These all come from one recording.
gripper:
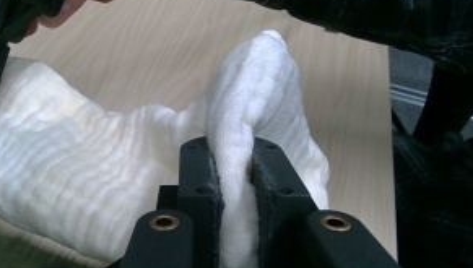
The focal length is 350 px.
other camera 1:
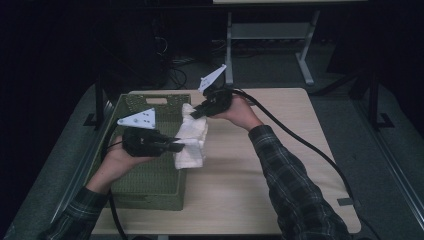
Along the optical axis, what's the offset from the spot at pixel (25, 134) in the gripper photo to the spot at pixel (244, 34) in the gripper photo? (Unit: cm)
36.8
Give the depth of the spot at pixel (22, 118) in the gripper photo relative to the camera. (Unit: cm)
15.9
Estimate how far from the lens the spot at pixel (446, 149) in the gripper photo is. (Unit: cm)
46.8
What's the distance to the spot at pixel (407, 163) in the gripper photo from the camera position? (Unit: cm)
49.4
